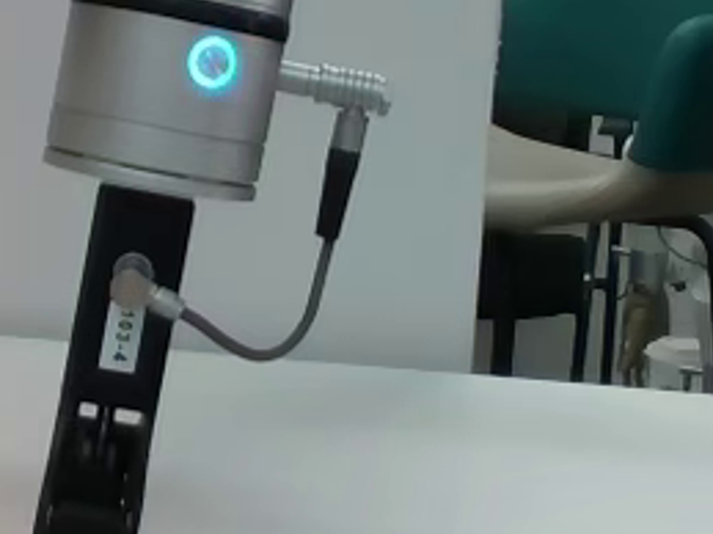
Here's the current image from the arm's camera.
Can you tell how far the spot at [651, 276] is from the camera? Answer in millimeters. 2486 mm.
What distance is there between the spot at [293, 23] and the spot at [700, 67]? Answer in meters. 0.628 m.
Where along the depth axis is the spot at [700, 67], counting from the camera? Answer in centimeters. 137.6 cm.
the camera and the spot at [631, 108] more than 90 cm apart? Yes.
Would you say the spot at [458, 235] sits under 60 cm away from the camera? No.
